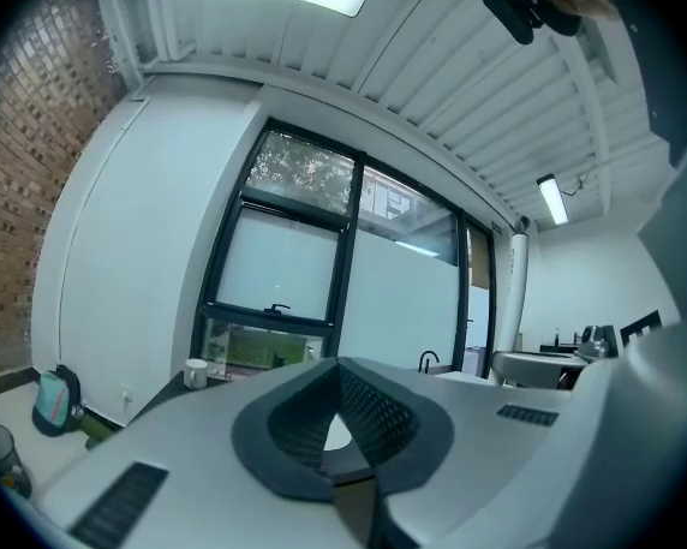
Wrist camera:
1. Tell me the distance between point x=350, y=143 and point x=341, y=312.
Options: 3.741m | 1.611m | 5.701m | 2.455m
2.455m
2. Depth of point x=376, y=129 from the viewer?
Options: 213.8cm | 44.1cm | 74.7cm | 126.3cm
213.8cm
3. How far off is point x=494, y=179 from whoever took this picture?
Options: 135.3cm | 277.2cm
277.2cm
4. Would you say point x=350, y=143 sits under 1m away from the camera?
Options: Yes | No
No
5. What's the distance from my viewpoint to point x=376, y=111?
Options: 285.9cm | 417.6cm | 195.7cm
195.7cm
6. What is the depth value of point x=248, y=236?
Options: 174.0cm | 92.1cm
174.0cm
